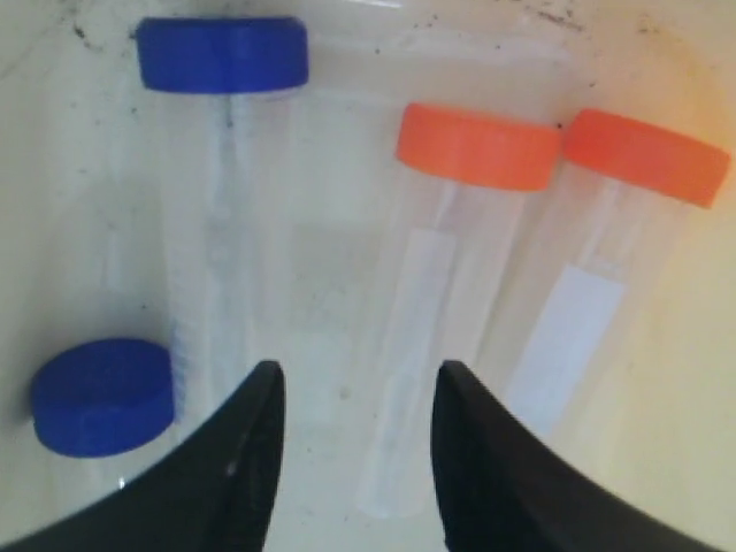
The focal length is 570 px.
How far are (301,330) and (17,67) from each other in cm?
9.4

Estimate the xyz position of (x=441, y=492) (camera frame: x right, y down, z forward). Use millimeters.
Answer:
(14, 46, 108)

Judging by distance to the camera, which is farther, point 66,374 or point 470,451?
point 66,374

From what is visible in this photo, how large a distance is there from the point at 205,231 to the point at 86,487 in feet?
0.293

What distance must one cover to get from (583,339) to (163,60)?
12.5cm

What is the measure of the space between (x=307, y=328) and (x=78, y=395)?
5.8cm

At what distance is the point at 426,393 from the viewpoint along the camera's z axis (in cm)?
16.6

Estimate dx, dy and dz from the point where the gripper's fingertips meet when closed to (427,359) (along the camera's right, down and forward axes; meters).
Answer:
(0.018, -0.001, 0.042)

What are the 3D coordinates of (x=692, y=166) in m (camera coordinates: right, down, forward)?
(0.069, -0.018, 0.120)

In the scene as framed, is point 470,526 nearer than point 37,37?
Yes

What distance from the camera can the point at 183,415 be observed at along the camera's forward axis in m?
0.165

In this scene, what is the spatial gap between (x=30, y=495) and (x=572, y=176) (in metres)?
0.179

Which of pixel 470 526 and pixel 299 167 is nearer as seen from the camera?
pixel 470 526

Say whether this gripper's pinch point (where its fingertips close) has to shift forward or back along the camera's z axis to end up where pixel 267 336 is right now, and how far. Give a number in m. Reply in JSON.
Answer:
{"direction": "forward", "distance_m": 0.039}

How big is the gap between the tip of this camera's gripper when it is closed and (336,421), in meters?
0.052

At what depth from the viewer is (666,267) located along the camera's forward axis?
15.1 centimetres

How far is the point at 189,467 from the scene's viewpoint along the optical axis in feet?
0.253

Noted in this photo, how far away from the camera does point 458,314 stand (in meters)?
0.158

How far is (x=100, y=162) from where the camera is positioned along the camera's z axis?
142mm

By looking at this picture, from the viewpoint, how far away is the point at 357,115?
0.461ft

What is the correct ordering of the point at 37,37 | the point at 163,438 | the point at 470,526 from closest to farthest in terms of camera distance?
the point at 470,526
the point at 37,37
the point at 163,438

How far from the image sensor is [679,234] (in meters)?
0.148

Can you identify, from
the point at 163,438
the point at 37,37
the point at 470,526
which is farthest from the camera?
the point at 163,438

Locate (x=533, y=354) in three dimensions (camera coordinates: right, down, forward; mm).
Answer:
(47, 29, 159)

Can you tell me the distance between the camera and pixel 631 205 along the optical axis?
0.142 meters

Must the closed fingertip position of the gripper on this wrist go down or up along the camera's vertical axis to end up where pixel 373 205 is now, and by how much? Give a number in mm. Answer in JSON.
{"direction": "up", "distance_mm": 44}

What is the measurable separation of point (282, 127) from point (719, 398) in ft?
0.479
